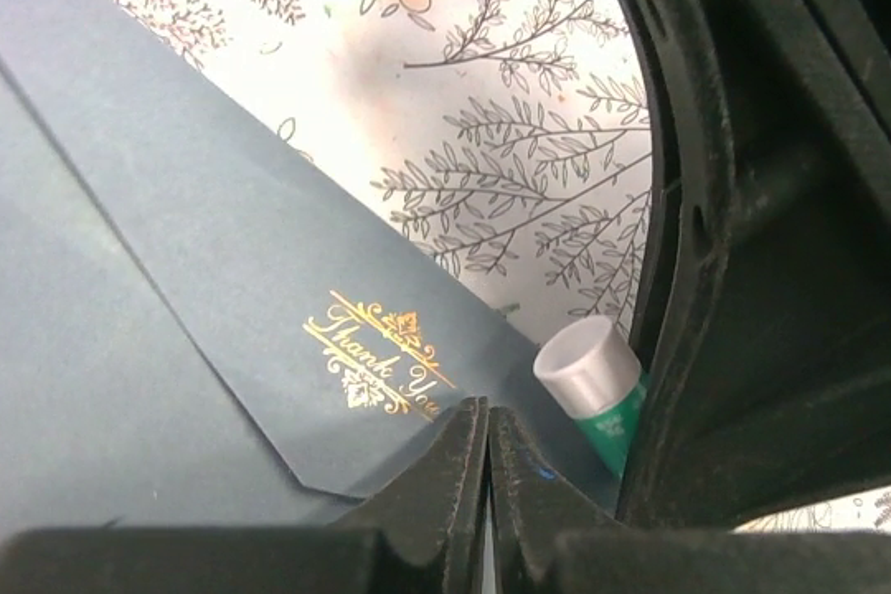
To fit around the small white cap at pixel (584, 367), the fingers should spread 0.8 inches.
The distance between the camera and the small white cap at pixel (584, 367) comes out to 5.1 inches.
